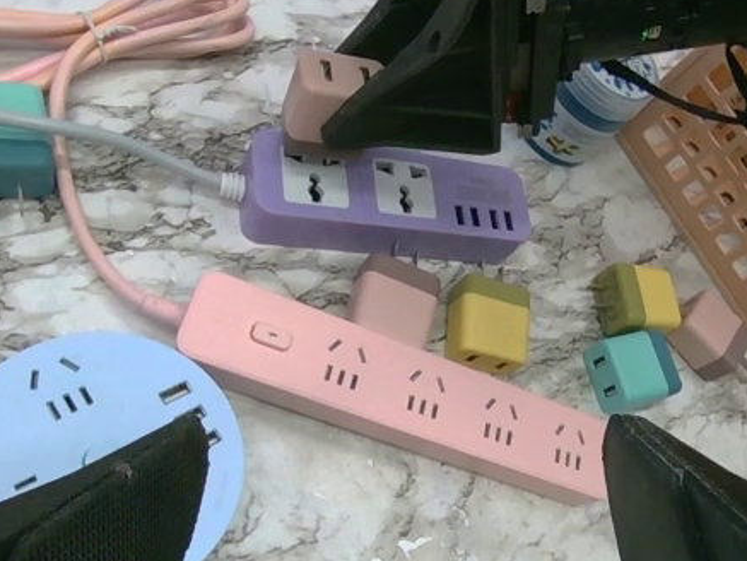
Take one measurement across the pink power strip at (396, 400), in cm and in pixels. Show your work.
True size: about 4.7 cm
Edge pixels: (382, 439), (416, 350)
Size in the image = sqrt((416 - 382)^2 + (439 - 350)^2) = 95 px
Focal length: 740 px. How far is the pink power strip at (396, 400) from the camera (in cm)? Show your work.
Distance from the camera = focal length * true size / size in the image = 740 * 4.7 / 95 = 36.6 cm
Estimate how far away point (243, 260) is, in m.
0.37
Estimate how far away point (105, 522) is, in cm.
10.2
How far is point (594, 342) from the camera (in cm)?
45.5
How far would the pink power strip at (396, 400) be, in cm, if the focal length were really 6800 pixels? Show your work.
Distance from the camera = focal length * true size / size in the image = 6800 * 4.7 / 95 = 336.4 cm
